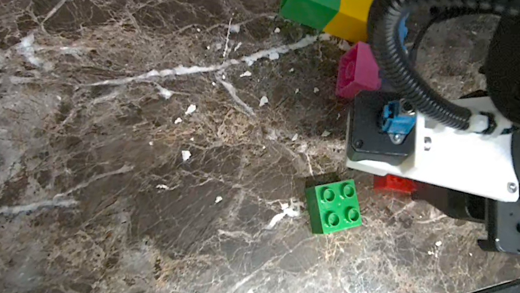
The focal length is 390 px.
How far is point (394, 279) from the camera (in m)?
0.302
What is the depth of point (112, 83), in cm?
26.1
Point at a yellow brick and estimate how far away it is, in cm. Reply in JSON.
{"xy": [345, 27], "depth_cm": 30.9}
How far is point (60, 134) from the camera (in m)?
0.245
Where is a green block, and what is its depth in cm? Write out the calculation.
Location: (333, 199)
Edges: (308, 212), (358, 203)
Apparent span = √((358 - 308)² + (212 - 203)²) = 51 px
Real span ≈ 3.6 cm
Depth = focal length · real span / apparent span = 390 · 3.6 / 51 = 27.5 cm
